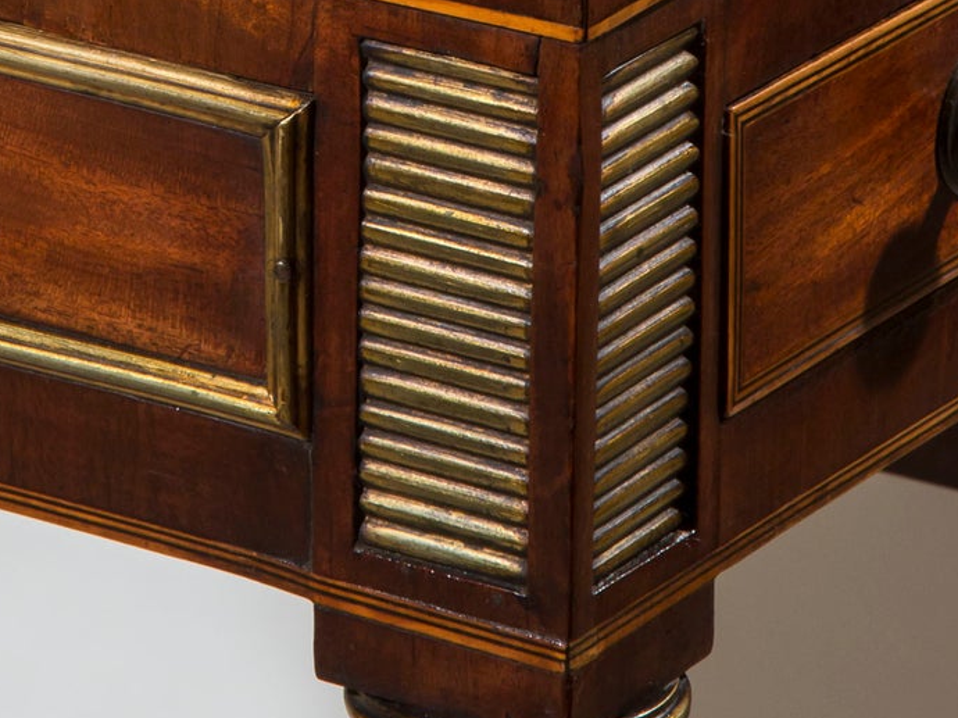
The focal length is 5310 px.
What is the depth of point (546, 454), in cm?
79.5
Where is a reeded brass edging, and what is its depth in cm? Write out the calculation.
Location: (447, 313)
Edges: (443, 56), (450, 570)
Size in the image = √((450 − 443)² + (570 − 56)²) = 514 px
Real size ≈ 7.7 cm
Distance from the camera = focal length × real size ÷ size in the image = 5310 × 7.7 ÷ 514 = 79.5 cm
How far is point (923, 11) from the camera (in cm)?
84.6
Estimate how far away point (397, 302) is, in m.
0.800
